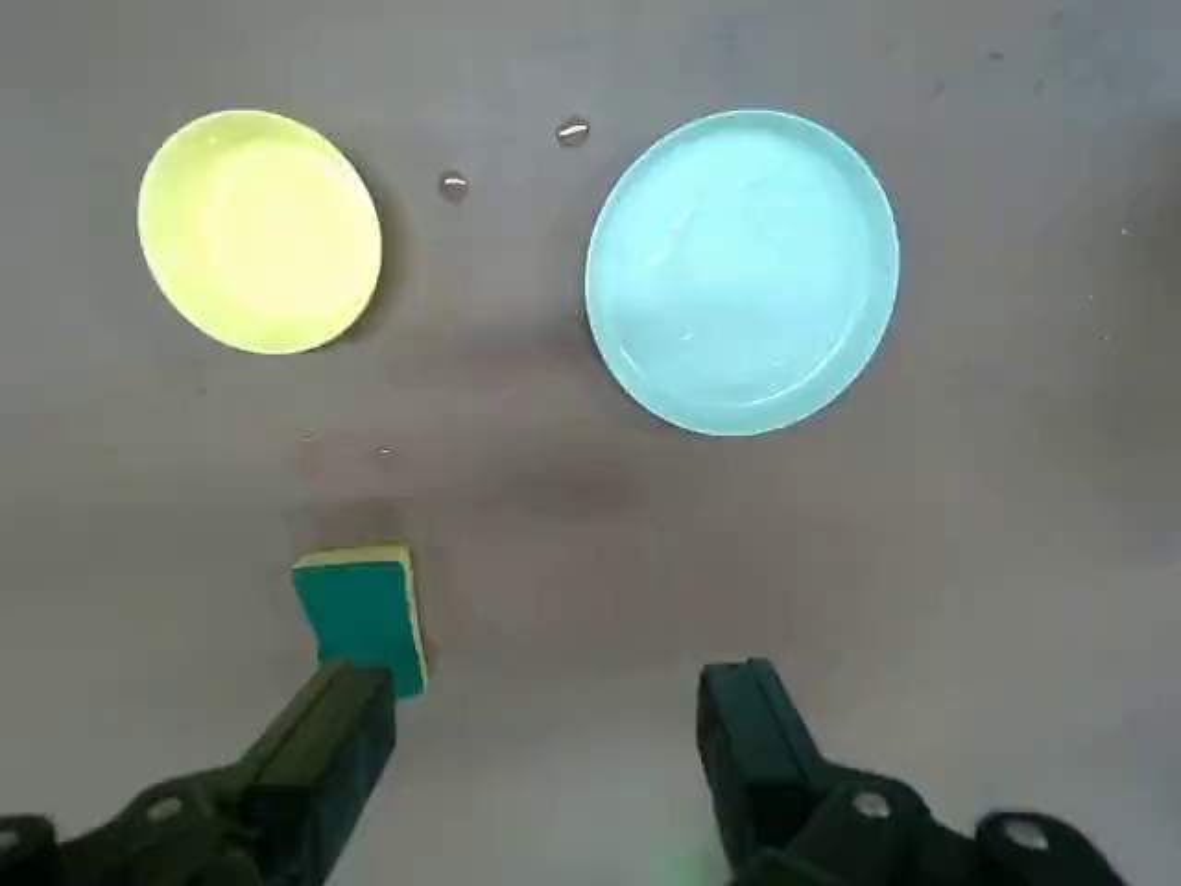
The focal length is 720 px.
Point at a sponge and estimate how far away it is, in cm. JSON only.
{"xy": [362, 613], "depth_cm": 45.1}
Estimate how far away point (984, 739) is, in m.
0.56
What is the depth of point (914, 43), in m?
0.39
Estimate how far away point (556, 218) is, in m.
0.41
